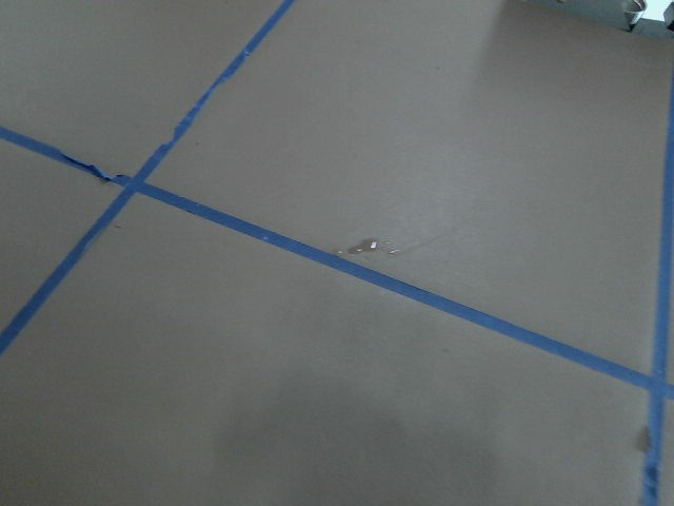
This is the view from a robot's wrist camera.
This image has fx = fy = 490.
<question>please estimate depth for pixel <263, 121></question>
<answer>Approximately 42.1 centimetres.</answer>
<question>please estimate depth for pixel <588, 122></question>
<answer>Approximately 45.3 centimetres.</answer>
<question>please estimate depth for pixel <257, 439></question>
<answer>Approximately 28.8 centimetres.</answer>
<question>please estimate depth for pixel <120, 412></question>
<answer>Approximately 28.9 centimetres.</answer>
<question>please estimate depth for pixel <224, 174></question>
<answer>Approximately 38.8 centimetres.</answer>
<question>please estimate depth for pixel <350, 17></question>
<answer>Approximately 50.7 centimetres.</answer>
